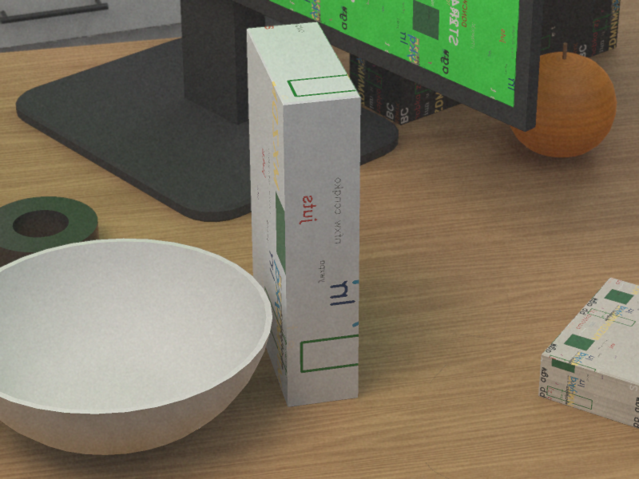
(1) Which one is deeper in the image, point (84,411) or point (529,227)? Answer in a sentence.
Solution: My answer is point (529,227).
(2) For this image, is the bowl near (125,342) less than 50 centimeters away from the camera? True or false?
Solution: False.
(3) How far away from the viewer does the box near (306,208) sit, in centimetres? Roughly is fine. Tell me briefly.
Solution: Looks like 84 centimeters.
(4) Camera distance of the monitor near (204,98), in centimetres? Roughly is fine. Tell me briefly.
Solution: Depth: 117 centimeters.
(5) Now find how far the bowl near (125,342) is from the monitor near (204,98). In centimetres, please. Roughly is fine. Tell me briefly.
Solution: About 28 centimeters, straight-line.
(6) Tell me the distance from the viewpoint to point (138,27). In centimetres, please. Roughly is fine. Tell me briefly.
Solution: Roughly 288 centimeters from the viewpoint.
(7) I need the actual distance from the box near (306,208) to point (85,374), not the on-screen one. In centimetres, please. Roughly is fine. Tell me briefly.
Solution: ~16 centimeters
